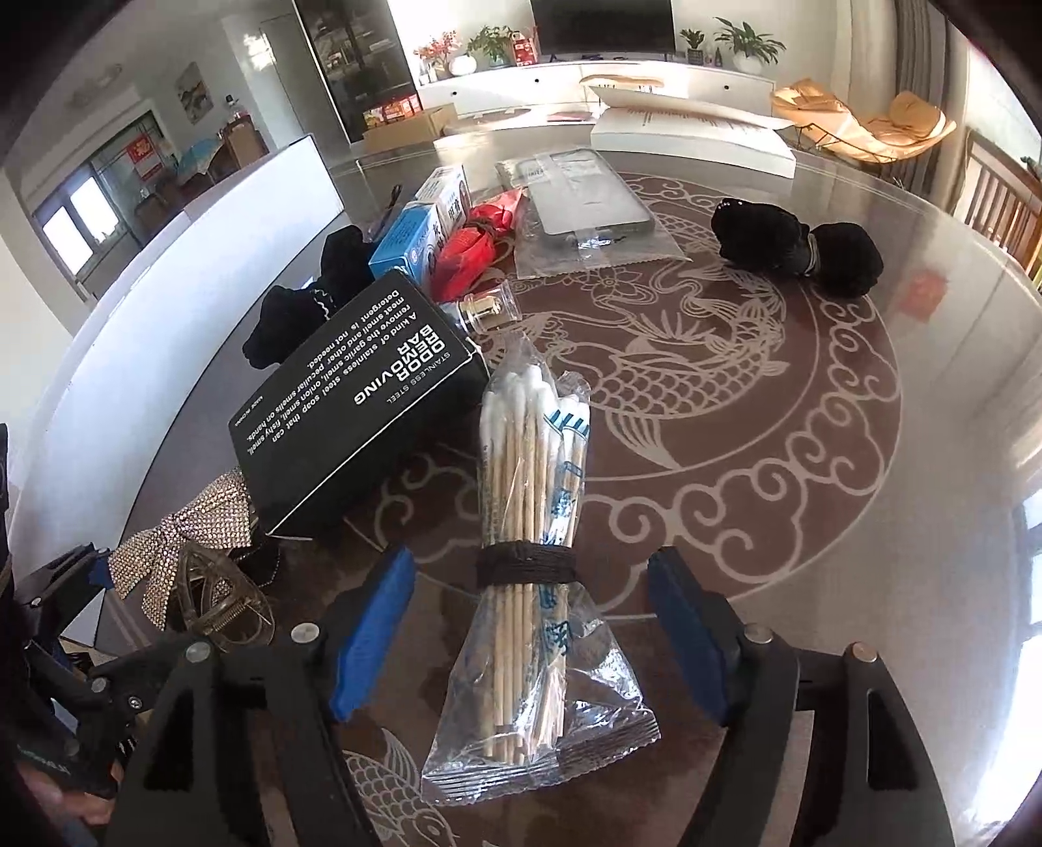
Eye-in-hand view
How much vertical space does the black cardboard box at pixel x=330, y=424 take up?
5.4 cm
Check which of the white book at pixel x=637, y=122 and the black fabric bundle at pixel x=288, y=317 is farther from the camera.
The white book
